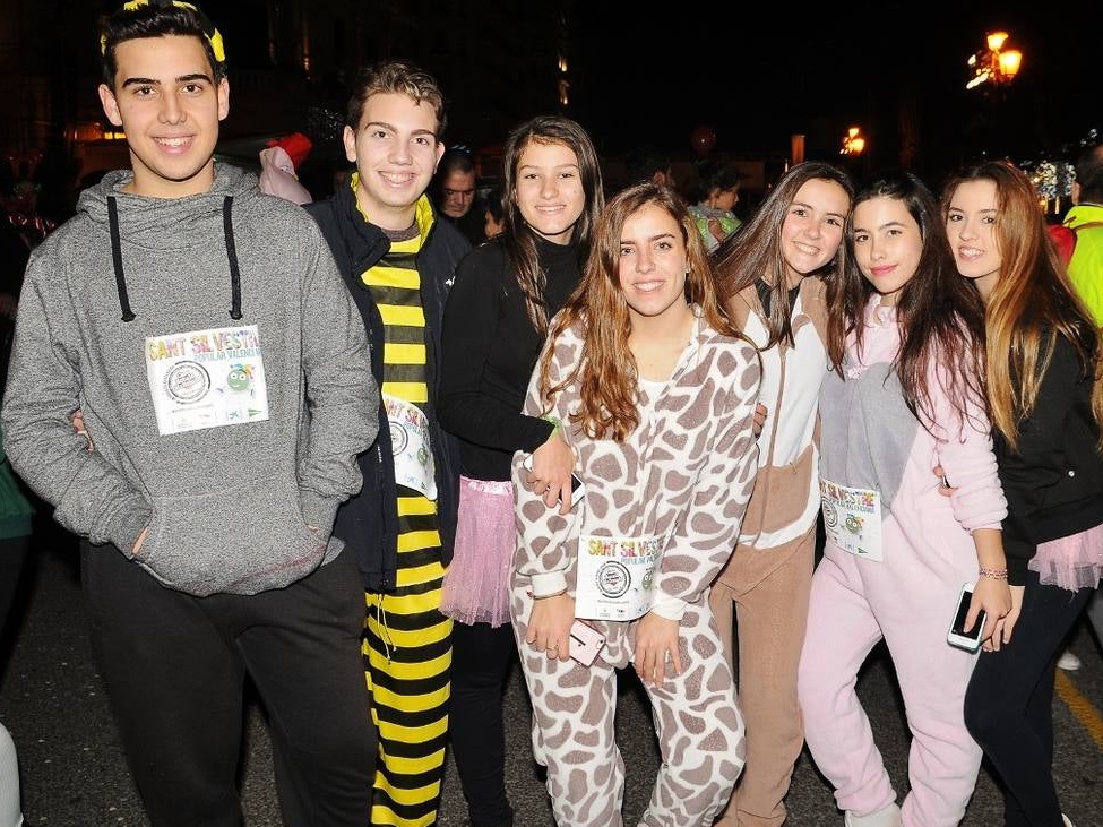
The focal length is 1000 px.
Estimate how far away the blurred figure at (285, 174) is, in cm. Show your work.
Opposite edges: (294, 132), (294, 203)
True span ≈ 31.3 cm
Span in pixels = 203 − 132 = 71 px
Distance = focal length × true span / span in pixels = 1000 × 31.3 / 71 = 440.8 cm
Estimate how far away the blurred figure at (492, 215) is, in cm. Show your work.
Opposite edges: (493, 189), (493, 238)
True span ≈ 36.1 cm
Span in pixels = 238 − 189 = 49 px
Distance = focal length × true span / span in pixels = 1000 × 36.1 / 49 = 736.7 cm
